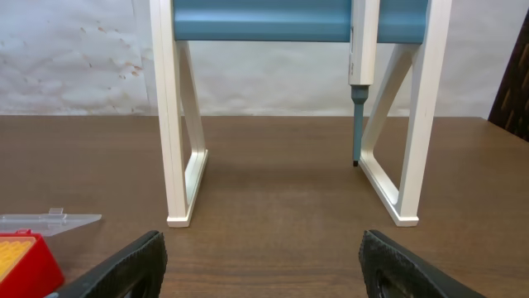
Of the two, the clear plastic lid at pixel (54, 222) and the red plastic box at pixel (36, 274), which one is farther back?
The clear plastic lid.
